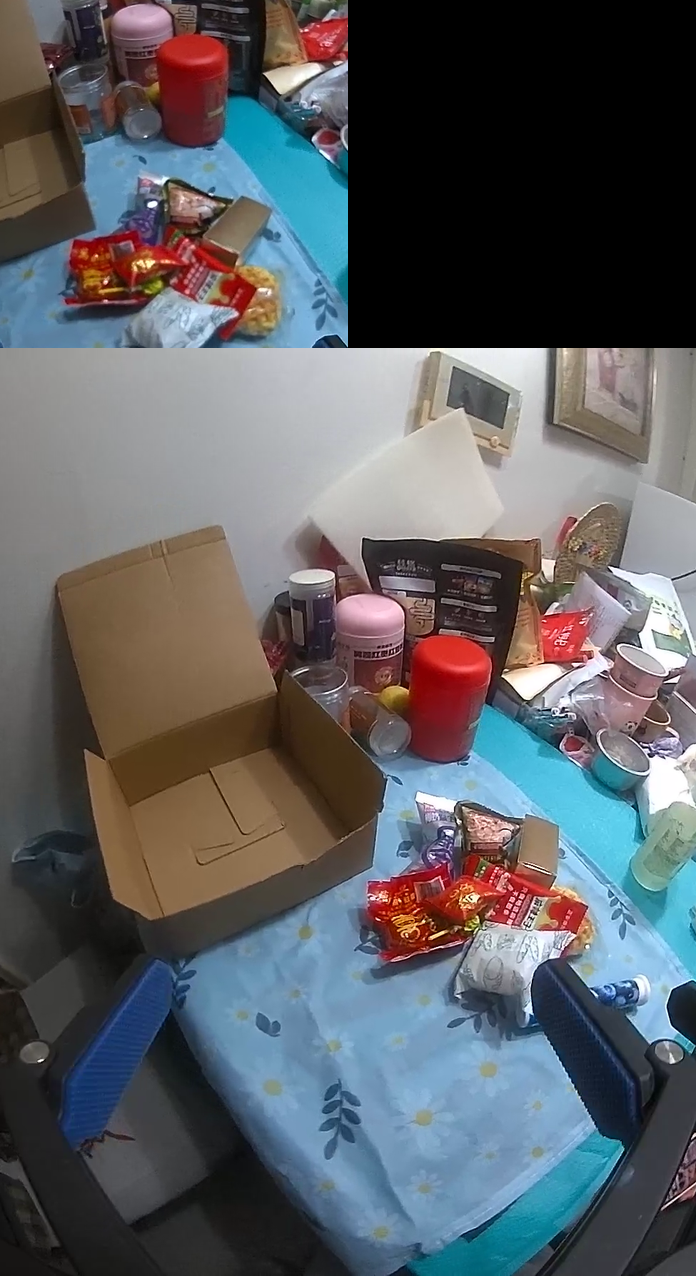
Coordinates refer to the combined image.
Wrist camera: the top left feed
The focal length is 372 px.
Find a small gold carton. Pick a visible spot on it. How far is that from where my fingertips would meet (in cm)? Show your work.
Where the fingertips would meet: at (161, 328), depth ~ 12.9 cm
Small gold carton: at (235, 229), depth ~ 39.8 cm
Forward = object depth - fingertip depth = 39.8 - 12.9 = 26.9 cm
Right of the fingertips ~ 8.3 cm
Down from the fingertips ~ -3.3 cm
Total distance = sqrt(forward**2 + right**2 + down**2) = sqrt(26.9**2 + 8.3**2 + (-3.3)**2) = 28.3 cm
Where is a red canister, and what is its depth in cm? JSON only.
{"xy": [193, 91], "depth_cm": 47.4}
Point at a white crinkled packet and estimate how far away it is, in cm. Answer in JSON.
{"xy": [175, 326], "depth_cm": 32.4}
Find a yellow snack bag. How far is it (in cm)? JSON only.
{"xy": [262, 301], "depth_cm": 36.7}
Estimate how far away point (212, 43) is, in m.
0.466
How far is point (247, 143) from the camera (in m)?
0.552
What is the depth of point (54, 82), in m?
0.510
